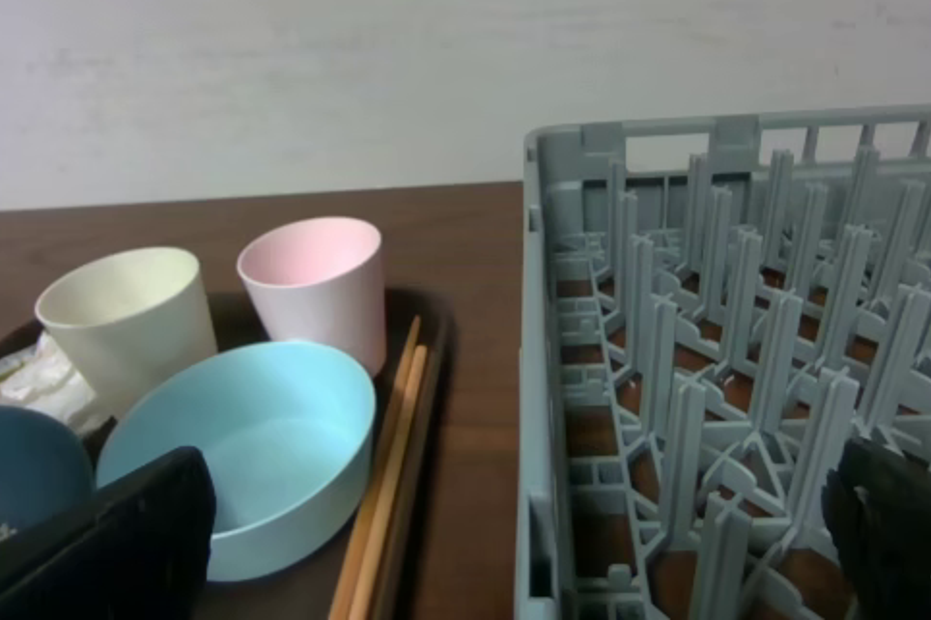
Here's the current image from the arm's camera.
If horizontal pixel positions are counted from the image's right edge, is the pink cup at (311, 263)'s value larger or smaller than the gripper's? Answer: Larger.
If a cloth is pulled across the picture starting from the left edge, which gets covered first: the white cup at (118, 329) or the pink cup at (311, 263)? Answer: The white cup.
